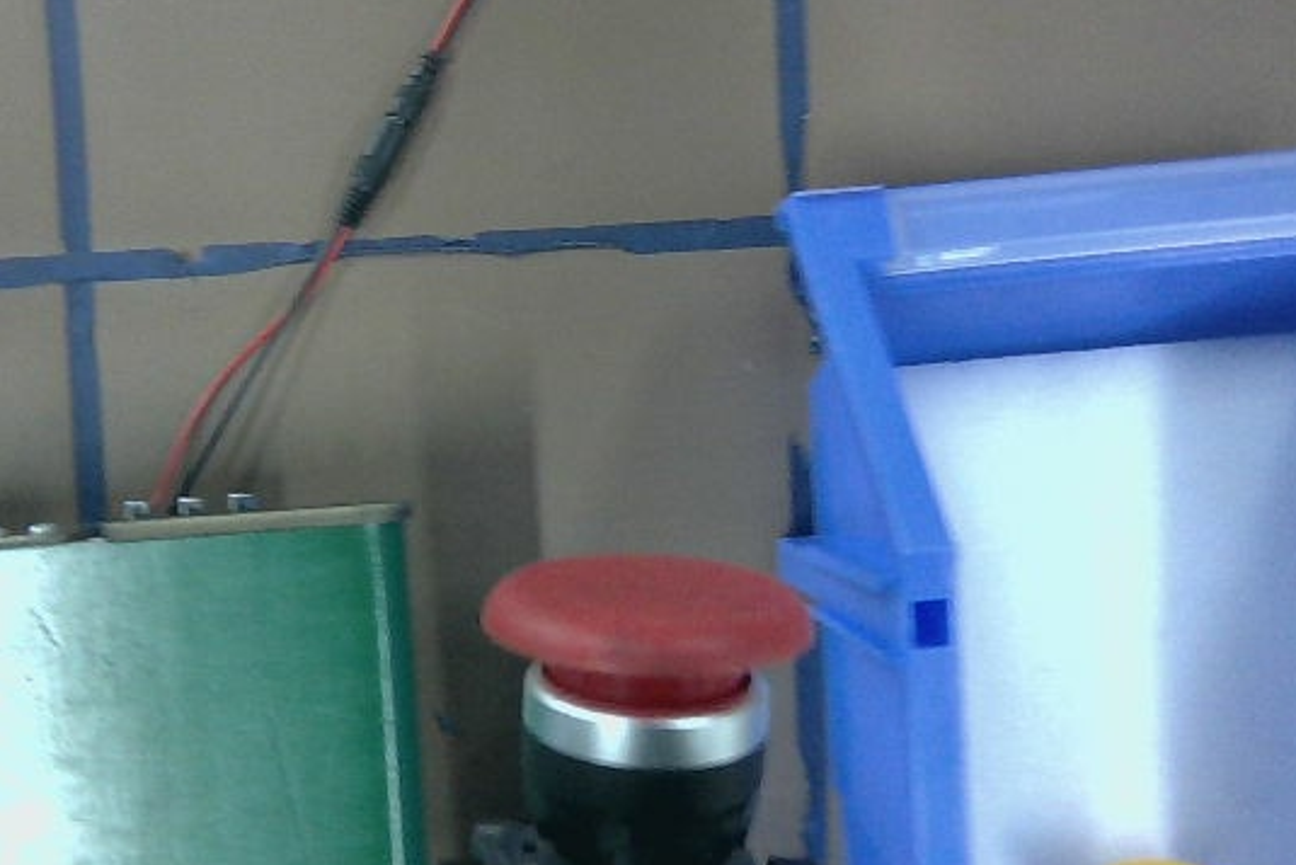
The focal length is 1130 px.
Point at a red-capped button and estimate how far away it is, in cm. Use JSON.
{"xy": [638, 633], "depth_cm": 13.6}
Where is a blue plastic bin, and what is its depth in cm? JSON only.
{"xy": [982, 304], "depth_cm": 31.3}
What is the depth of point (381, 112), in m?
0.367
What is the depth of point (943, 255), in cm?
30.3
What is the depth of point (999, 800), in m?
0.351
